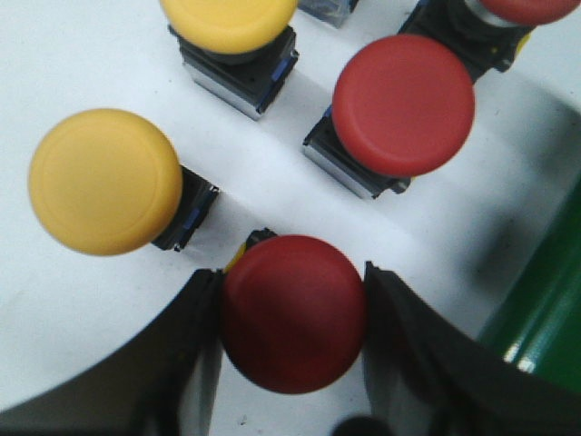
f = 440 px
With point (377, 153) set to zero depth, point (329, 173) sits at 73 mm.
Point (72, 103) appears at a camera distance of 190 mm.
In this photo, of point (273, 295) and point (426, 292), the more distant one is point (426, 292).
As the crow flies, point (329, 173) to point (4, 15) is 153 mm.
